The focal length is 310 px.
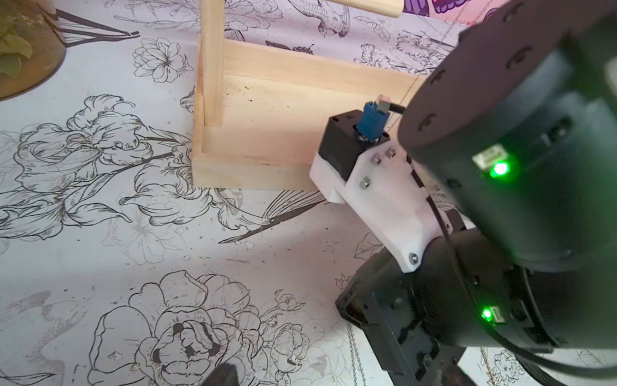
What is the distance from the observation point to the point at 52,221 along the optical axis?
0.798 ft

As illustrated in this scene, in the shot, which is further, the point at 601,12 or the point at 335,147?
the point at 335,147

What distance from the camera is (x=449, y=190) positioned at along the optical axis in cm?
8.2

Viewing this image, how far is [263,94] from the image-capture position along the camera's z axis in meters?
0.361

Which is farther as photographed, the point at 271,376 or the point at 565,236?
the point at 271,376

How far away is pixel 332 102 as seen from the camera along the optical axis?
0.385 meters

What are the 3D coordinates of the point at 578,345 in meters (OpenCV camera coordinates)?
(0.098, 0.052, 0.100)

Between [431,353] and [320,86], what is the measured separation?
0.315m

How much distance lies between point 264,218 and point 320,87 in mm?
189

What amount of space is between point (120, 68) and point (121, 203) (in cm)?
14.6

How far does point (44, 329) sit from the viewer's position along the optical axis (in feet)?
0.682

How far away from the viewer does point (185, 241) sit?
0.841 feet

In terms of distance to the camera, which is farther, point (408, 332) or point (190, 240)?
point (190, 240)

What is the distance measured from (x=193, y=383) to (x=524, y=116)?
0.756ft

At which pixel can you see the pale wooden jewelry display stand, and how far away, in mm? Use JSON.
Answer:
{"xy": [257, 127], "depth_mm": 334}

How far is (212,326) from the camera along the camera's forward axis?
227mm

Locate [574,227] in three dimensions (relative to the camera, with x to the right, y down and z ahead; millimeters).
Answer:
(65, 8, 69)

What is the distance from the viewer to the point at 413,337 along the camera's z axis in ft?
0.488
